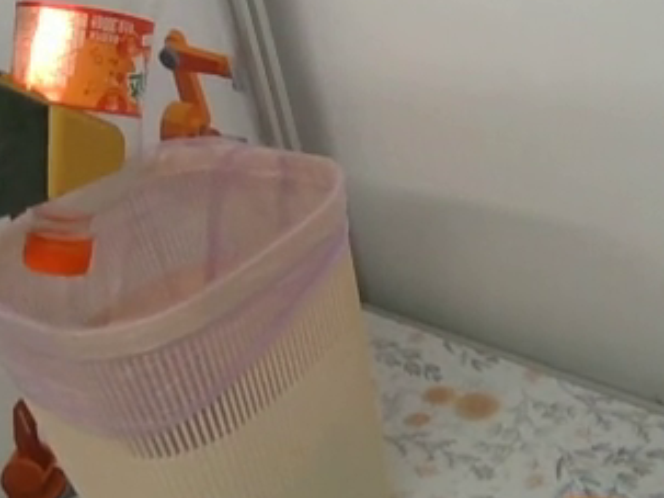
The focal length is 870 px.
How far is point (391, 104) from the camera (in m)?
0.89
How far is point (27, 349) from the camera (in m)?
0.51
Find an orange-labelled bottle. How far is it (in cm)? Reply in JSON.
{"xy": [86, 14], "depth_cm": 35.9}
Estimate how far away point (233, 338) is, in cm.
51.4
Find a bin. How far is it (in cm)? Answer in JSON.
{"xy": [229, 365], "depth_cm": 51.8}
